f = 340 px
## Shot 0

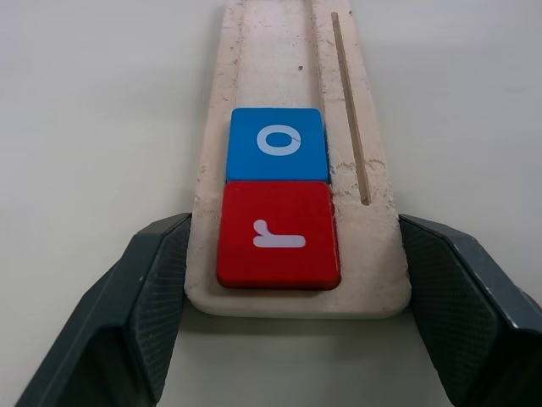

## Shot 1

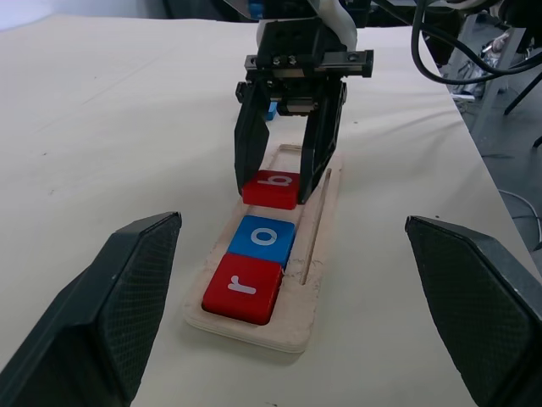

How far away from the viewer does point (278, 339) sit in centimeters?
15.3cm
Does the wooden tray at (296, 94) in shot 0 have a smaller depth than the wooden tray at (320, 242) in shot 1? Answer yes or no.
yes
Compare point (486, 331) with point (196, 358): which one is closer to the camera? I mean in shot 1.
point (486, 331)
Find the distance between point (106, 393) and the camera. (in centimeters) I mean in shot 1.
6.4cm
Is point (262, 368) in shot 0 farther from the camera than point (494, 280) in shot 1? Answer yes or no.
yes
